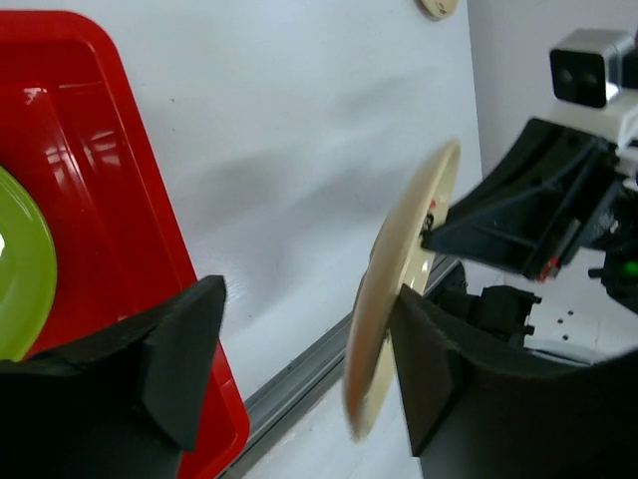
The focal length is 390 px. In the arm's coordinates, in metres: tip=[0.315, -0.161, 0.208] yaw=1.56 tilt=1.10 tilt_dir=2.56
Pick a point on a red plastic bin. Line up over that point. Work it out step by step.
Red plastic bin: pixel (74, 142)
Where the gripper would land: (137, 261)
Gap right in the picture ≈ -0.029 m
Gap up in the picture ≈ 0.077 m
Picture right, in the arm's axes = (cos(yaw), sin(yaw)) = (cos(1.56), sin(1.56)) = (0.011, 1.000)
Picture up, in the arm's axes = (-sin(yaw), cos(yaw)) = (-1.000, 0.011)
Move = gap right × picture right + gap up × picture up = -0.029 × (0.011, 1.000) + 0.077 × (-1.000, 0.011) = (-0.077, -0.028) m
New position = tip + move = (0.315, -0.161) + (-0.077, -0.028) = (0.238, -0.189) m
Length of the move = √((-0.077)² + (-0.028)²) = 0.082 m
Lined up already (within 0.02 m)? 0.082 ≥ 0.02, so no
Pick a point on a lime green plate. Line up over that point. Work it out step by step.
Lime green plate: pixel (27, 253)
Where the gripper would land: (137, 261)
Gap right in the picture ≈ -0.059 m
Gap up in the picture ≈ 0.007 m
Picture right, in the arm's axes = (cos(yaw), sin(yaw)) = (cos(1.56), sin(1.56)) = (0.011, 1.000)
Picture up, in the arm's axes = (-sin(yaw), cos(yaw)) = (-1.000, 0.011)
Move = gap right × picture right + gap up × picture up = -0.059 × (0.011, 1.000) + 0.007 × (-1.000, 0.011) = (-0.008, -0.059) m
New position = tip + move = (0.315, -0.161) + (-0.008, -0.059) = (0.307, -0.220) m
Length of the move = √((-0.008)² + (-0.059)²) = 0.060 m
Lined up already (within 0.02 m)? 0.060 ≥ 0.02, so no
